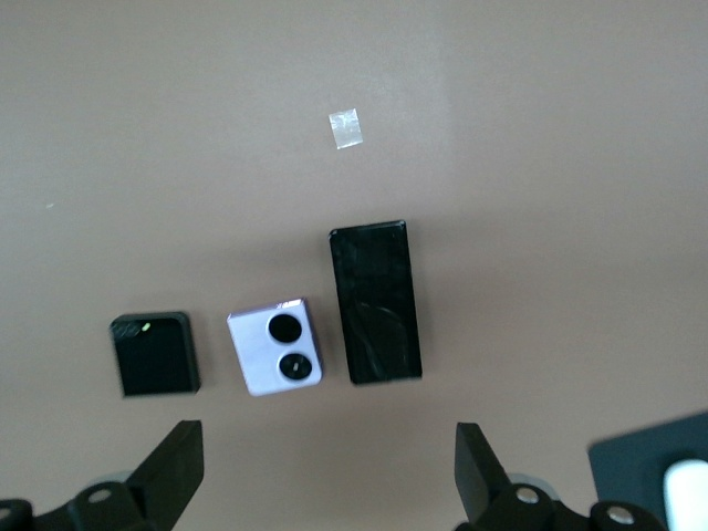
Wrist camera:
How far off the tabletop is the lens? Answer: 40.2 cm
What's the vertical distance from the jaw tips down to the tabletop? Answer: 25.6 cm
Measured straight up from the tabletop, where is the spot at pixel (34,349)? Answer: 0.0 cm
